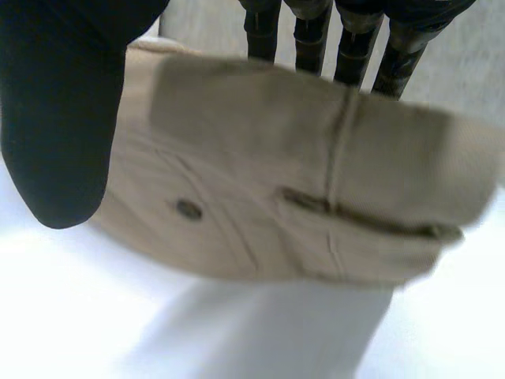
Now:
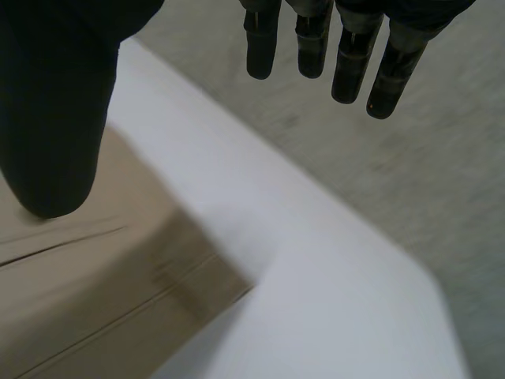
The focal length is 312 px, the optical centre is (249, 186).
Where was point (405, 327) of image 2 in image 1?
out of view
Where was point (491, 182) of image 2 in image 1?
out of view
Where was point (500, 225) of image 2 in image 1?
out of view
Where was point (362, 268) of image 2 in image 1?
out of view
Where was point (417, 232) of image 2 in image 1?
out of view
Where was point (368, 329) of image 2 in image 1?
out of view
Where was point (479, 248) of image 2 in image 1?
out of view
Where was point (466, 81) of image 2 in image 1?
out of view
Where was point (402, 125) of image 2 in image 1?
out of view
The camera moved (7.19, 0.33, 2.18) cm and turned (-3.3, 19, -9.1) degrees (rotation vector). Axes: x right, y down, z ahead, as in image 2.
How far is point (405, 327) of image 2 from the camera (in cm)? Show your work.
In image 1: out of view, so can't triangulate
Estimated depth ≈ 53.5 cm
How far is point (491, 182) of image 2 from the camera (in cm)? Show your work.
In image 1: out of view, so can't triangulate
Estimated depth ≈ 57.5 cm
